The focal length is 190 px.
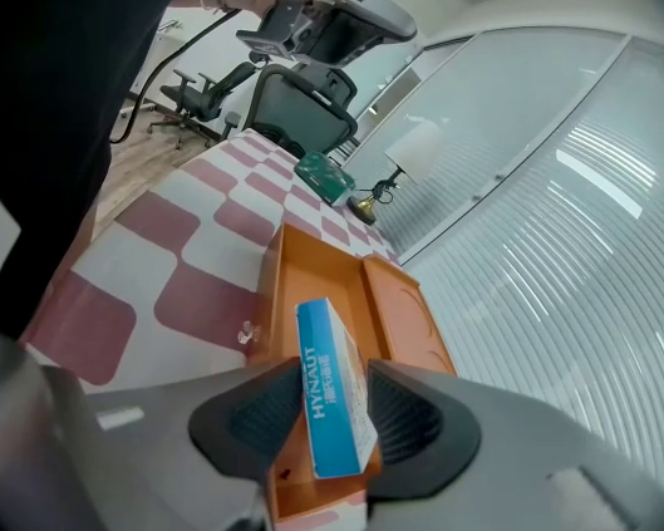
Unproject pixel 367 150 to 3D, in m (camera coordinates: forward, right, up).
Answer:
(1.197, 0.245, 0.808)

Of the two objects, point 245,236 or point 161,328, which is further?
point 245,236

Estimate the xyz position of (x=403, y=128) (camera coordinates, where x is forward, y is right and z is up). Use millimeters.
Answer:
(943, 422, 812)

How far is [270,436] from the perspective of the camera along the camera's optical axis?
68 millimetres

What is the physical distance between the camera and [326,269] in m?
0.28

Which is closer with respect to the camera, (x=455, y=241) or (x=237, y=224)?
(x=237, y=224)

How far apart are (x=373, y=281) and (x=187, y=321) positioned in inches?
8.37

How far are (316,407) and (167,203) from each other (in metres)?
0.26

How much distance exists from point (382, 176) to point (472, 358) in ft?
2.95

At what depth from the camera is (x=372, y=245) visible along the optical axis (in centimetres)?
55.2

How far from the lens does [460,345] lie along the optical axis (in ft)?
1.27

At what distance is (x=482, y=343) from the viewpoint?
34.8 centimetres

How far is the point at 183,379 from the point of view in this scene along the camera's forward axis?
0.11 metres

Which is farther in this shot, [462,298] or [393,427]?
[462,298]

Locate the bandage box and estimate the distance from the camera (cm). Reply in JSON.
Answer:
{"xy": [333, 386], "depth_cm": 9.5}

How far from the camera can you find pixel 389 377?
8.2cm

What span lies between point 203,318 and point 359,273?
210 millimetres

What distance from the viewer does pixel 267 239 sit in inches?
10.66
